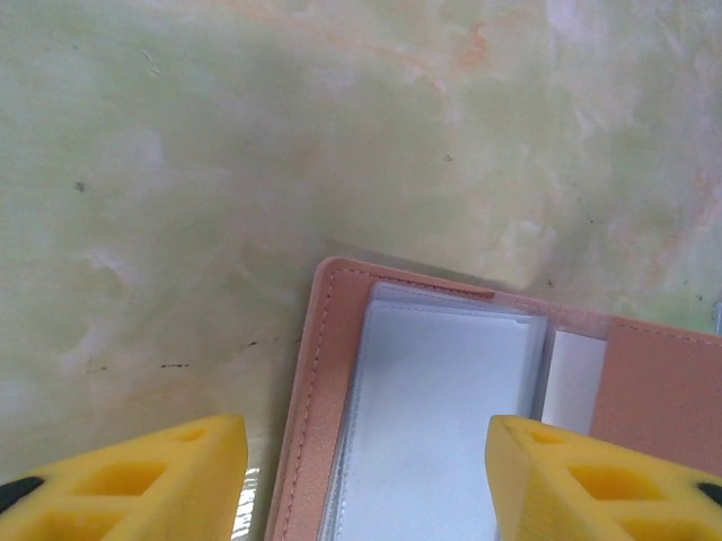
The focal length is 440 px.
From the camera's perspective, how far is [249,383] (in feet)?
0.339

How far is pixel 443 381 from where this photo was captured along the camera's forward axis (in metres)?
0.125

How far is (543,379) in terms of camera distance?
0.144 metres

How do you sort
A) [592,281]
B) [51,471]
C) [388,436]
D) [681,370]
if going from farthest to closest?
[592,281]
[681,370]
[388,436]
[51,471]

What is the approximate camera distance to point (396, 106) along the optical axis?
4.59 inches

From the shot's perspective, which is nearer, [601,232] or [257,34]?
[257,34]

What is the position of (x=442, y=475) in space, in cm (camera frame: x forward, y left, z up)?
(12.7, -2.4, -5.9)

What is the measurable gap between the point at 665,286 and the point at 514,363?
0.098m

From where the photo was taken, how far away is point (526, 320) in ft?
0.464

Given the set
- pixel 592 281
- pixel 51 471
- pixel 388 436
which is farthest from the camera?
pixel 592 281

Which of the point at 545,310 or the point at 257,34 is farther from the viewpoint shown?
the point at 545,310

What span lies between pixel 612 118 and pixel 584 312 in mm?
72

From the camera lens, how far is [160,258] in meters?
0.092

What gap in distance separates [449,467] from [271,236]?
0.084 meters

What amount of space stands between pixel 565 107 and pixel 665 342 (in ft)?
0.273

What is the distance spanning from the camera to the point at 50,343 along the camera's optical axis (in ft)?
0.274

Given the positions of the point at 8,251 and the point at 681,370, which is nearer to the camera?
the point at 8,251

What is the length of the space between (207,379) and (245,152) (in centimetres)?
5.1

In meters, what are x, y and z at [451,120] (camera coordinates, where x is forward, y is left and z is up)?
(0.126, -0.026, 0.043)

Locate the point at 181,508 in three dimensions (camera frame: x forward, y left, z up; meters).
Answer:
(0.062, 0.025, -0.034)

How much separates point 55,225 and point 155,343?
29 mm

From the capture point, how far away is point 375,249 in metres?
0.117

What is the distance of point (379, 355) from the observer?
4.51 inches
